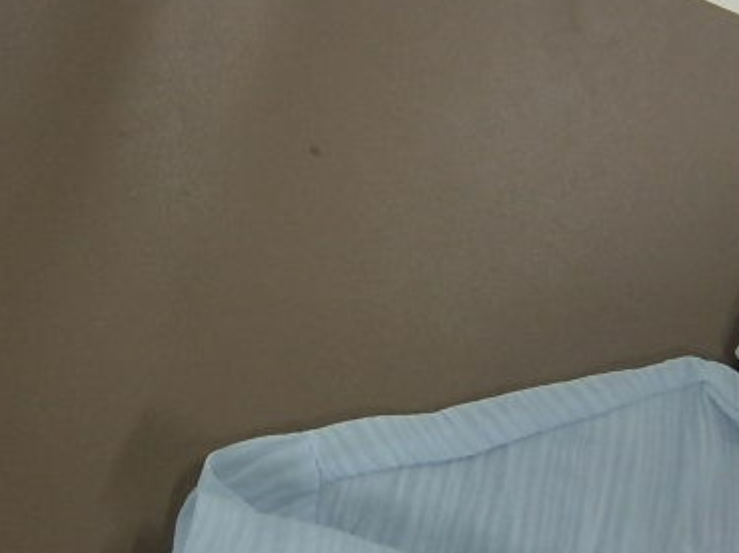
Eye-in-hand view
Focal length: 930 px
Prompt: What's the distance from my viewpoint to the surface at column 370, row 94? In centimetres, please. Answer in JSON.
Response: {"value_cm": 31.0}

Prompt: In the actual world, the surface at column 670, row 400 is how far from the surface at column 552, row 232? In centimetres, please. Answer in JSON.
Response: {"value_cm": 6.7}

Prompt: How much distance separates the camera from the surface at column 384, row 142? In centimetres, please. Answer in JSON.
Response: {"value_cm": 30.8}

